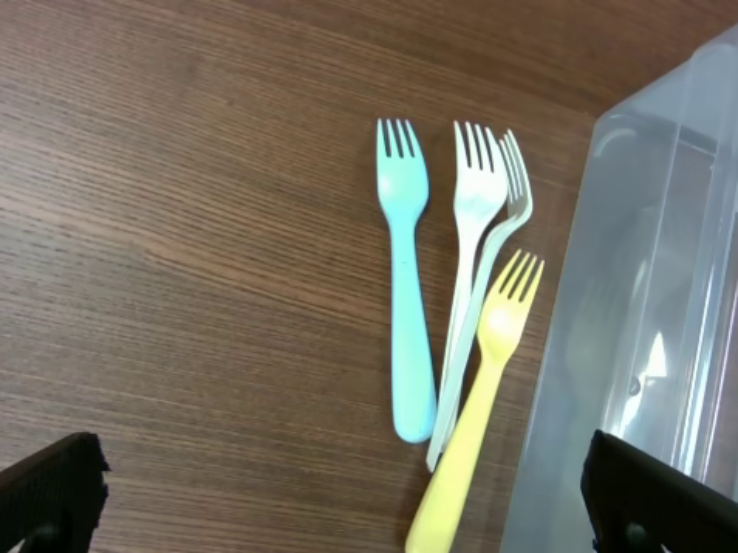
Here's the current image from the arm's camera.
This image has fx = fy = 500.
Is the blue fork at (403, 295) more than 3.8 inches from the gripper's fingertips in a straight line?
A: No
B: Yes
B
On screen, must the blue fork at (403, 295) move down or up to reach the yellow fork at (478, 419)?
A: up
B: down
B
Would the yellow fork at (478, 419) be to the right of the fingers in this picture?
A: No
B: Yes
B
